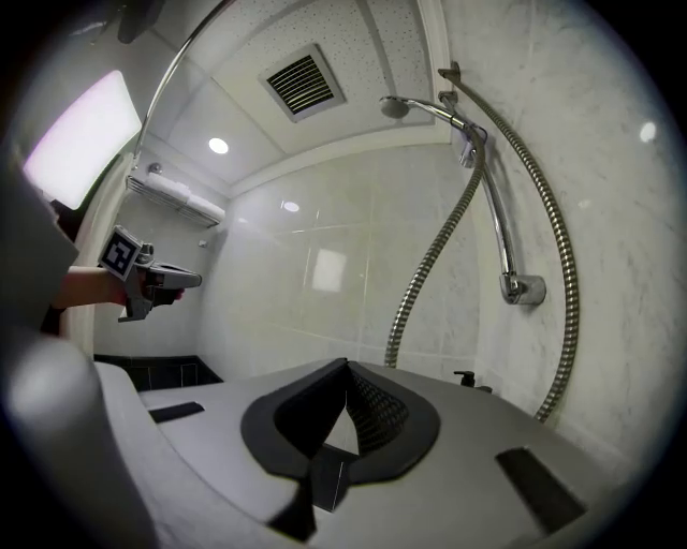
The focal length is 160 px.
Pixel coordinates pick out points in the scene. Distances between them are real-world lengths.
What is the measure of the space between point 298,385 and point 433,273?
0.46 m

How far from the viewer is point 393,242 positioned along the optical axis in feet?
1.63

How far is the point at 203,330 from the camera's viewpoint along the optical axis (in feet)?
2.74

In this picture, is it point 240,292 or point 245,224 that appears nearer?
point 240,292

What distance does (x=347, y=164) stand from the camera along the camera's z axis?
65.0cm

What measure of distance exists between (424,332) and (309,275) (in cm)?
42.7

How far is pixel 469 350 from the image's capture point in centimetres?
35.2

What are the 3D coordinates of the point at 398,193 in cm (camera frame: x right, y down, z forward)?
(18.8, -30.8, 52.7)

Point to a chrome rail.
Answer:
[495, 213]

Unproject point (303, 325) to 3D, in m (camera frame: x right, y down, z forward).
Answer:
(-0.154, 0.166, 0.555)

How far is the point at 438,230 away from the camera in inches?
17.79

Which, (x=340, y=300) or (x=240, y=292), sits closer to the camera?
(x=340, y=300)

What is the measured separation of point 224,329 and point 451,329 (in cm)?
101.2

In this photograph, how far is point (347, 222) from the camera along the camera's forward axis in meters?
0.58

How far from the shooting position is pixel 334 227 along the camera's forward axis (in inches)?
23.39

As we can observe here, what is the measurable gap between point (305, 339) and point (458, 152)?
87.9cm

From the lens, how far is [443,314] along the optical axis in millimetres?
400

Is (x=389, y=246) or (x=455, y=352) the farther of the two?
(x=389, y=246)
